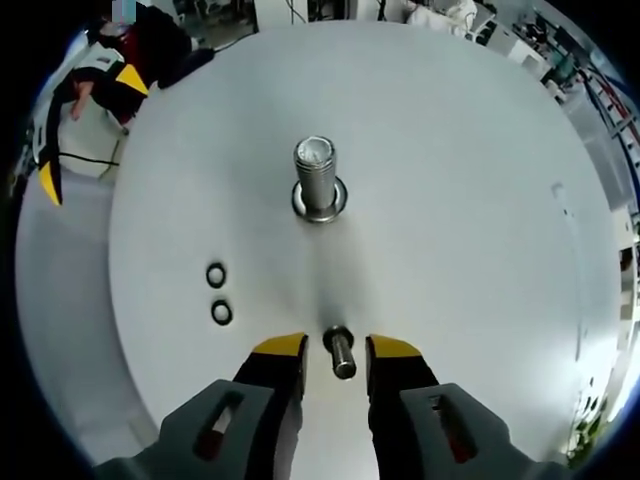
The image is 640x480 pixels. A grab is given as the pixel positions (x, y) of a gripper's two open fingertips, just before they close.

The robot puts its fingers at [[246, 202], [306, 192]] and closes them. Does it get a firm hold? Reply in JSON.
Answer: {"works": false, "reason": "finger_hits_object"}

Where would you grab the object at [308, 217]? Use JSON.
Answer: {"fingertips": [[277, 192], [358, 178]]}

